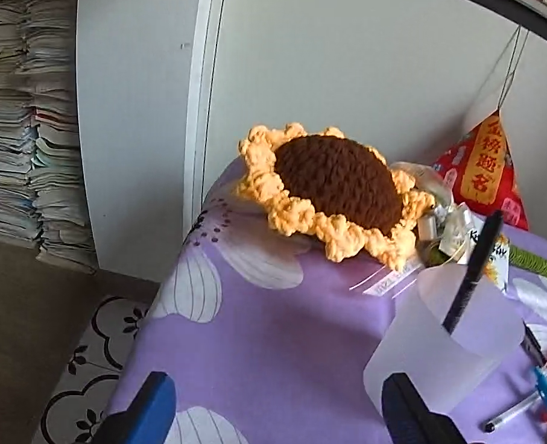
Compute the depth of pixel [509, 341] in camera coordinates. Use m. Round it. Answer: 0.17
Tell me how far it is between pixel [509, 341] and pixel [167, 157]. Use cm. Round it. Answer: 63
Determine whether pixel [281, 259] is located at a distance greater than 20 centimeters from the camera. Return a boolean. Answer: True
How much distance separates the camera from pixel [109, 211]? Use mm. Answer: 761
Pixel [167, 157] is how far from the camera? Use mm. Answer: 671
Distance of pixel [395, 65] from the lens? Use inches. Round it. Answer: 23
